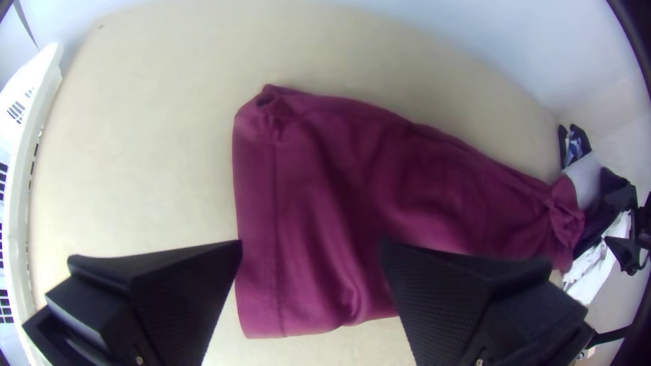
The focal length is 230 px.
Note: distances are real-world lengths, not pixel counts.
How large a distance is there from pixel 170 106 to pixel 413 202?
19.1 cm

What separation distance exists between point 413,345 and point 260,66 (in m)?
0.208

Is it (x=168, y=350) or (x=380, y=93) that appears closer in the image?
(x=168, y=350)

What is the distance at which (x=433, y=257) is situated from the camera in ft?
0.214

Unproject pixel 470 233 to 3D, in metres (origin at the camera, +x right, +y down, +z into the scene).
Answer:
(0.133, 0.038, 0.158)

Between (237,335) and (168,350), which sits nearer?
(168,350)

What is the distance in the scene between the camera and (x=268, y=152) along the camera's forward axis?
13.3cm

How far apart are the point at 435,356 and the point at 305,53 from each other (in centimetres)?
22.6

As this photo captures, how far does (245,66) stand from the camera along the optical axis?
0.555 ft

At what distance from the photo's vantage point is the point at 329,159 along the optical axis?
13.9cm

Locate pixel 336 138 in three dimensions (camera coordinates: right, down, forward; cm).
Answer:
(1.7, -3.0, 14.3)

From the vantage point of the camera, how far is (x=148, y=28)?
0.518 feet

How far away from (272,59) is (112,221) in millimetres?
180

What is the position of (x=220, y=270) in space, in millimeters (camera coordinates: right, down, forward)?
(-35, 33, 85)

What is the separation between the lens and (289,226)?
12.4 centimetres

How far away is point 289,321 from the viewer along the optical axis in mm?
111

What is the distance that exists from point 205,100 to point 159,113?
0.125 feet

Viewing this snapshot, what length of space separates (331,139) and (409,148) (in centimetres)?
6.3

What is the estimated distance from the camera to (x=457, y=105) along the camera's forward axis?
222 mm

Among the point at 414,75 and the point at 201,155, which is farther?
the point at 414,75

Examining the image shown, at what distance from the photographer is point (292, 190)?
129mm

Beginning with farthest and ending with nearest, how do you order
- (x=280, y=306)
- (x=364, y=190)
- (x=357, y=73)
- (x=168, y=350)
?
(x=357, y=73), (x=364, y=190), (x=280, y=306), (x=168, y=350)

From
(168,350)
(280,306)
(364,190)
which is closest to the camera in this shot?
(168,350)
